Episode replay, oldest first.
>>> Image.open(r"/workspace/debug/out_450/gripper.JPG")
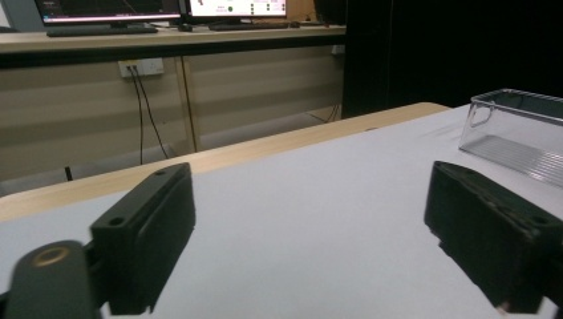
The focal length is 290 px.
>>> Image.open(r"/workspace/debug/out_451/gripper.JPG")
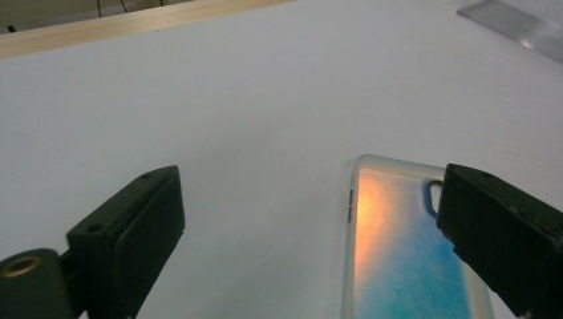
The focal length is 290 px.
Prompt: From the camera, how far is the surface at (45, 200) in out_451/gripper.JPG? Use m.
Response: 0.18

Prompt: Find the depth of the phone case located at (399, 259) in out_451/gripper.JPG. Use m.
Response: 0.17

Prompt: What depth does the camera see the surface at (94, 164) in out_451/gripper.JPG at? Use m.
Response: 0.19

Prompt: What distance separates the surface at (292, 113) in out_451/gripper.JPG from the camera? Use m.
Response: 0.24

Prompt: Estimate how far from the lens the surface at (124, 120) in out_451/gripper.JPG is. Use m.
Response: 0.22

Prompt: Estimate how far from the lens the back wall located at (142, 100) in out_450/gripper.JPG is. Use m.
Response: 1.26

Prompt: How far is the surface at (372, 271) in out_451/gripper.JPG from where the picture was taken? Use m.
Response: 0.16

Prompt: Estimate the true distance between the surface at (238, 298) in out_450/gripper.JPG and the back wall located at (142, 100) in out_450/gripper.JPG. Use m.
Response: 1.26

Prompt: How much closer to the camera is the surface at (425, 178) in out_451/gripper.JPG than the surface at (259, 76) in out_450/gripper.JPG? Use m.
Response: 1.33

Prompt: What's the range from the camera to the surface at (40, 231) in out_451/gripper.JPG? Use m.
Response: 0.16

